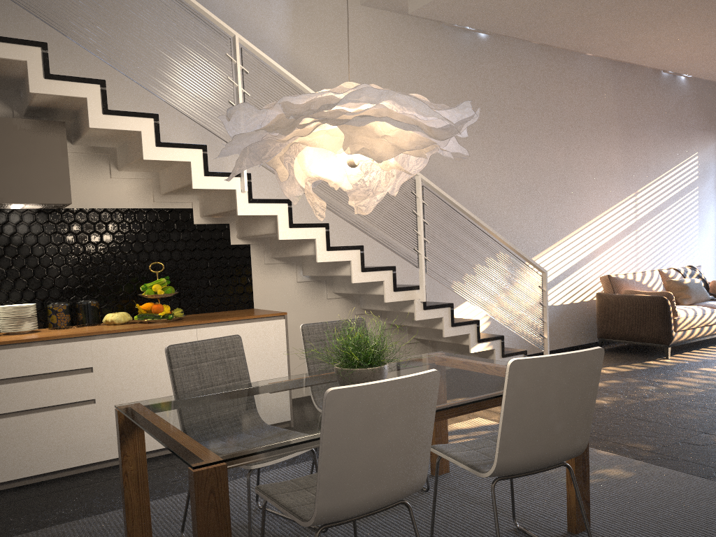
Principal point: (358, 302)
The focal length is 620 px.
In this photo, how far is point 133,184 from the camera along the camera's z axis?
4.59 metres

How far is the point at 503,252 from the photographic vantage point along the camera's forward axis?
5424 millimetres

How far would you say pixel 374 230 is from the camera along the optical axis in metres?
4.65

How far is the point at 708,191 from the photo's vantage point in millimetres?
9074

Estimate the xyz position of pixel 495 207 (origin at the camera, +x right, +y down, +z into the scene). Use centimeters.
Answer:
(148, -103, 667)

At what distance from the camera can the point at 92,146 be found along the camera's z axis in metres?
4.40

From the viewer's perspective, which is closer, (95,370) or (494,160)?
(95,370)

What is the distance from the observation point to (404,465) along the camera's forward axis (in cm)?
201

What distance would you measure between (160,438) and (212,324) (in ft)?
7.63

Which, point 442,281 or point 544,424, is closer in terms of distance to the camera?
point 544,424

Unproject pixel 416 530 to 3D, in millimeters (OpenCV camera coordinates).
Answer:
(202, 789, 2144)

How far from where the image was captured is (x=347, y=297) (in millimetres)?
5671

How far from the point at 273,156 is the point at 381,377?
1090mm

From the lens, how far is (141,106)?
460 centimetres

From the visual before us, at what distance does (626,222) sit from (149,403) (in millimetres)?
7069

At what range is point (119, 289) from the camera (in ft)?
14.9

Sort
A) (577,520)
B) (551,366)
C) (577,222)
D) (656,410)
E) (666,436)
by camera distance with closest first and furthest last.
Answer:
(551,366), (577,520), (666,436), (656,410), (577,222)

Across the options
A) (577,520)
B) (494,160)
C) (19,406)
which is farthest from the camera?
(494,160)

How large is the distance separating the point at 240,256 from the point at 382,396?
3.42 metres

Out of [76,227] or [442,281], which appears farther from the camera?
[442,281]

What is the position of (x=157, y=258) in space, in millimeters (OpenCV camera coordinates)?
(-1518, -335, 4690)

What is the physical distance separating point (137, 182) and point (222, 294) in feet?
3.48

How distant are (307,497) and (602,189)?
6.72m
